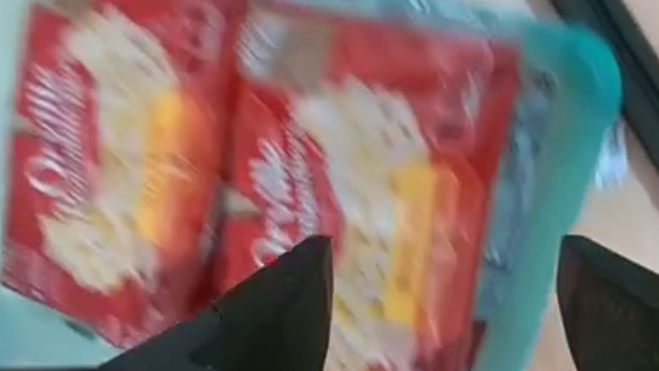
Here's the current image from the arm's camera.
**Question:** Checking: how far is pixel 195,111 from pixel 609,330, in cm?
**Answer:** Approximately 16.5 cm.

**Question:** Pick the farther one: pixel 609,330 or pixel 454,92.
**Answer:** Pixel 454,92.

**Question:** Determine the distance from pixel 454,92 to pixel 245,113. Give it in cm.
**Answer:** Approximately 7.7 cm.

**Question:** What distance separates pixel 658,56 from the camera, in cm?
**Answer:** Approximately 20.1 cm.

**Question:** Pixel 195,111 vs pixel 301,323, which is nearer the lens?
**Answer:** Pixel 301,323.

